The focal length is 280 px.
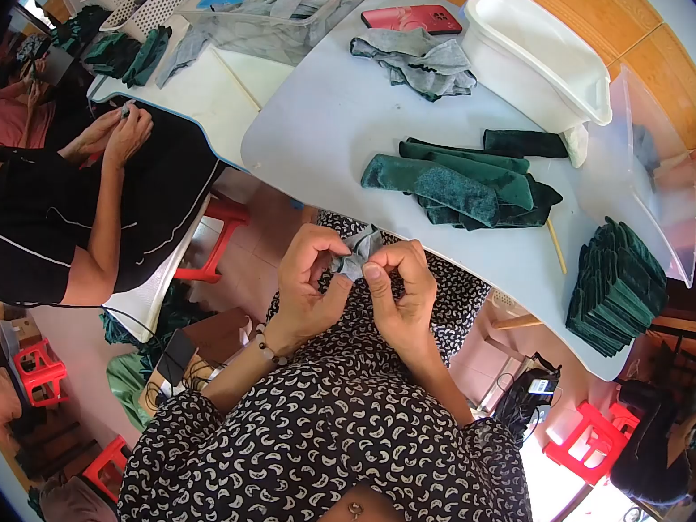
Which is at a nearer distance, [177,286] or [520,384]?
[520,384]

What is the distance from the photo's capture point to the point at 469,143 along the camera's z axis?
1.071ft

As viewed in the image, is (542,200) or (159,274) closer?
(542,200)

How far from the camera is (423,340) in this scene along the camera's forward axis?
0.934 ft

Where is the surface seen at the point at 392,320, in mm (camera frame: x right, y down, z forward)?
(43, 57, 262)

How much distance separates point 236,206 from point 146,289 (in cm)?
49.0

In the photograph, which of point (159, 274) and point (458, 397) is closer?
point (458, 397)

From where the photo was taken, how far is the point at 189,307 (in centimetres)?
98.8

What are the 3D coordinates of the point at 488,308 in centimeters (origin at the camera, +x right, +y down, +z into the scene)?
(56.6, 19.3, 100.4)

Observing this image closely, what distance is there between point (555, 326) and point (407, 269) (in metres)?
0.287

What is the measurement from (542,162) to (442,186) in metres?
0.208

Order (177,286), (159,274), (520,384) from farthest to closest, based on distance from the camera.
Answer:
1. (177,286)
2. (520,384)
3. (159,274)

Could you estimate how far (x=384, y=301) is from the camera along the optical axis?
0.266 m

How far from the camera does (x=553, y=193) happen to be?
308mm

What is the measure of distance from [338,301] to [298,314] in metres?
0.042

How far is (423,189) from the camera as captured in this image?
290 millimetres

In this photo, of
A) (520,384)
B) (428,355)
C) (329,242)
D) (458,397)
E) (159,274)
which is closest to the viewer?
(329,242)

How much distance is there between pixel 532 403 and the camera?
692 millimetres

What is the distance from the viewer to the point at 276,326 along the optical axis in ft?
0.958

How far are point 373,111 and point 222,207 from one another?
76.6 cm

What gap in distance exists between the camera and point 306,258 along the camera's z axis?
0.249 metres

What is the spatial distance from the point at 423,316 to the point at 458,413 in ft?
0.614

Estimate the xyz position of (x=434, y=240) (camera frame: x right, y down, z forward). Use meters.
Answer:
(0.107, -0.025, 0.329)
